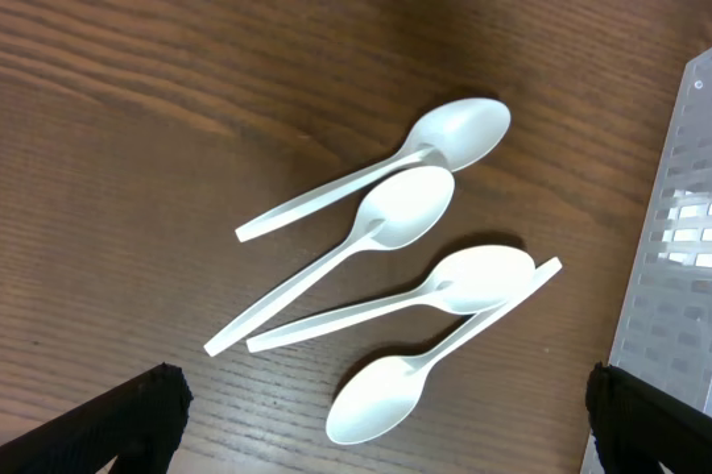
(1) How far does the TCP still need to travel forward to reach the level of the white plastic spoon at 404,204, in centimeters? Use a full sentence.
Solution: The forward offset of the white plastic spoon at 404,204 from the gripper's fingertips along the tool axis is 15.6 centimeters.
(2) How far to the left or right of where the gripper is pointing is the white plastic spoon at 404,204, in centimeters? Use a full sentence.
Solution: To line the gripper up with the white plastic spoon at 404,204, it needs to move 1.3 centimeters right.
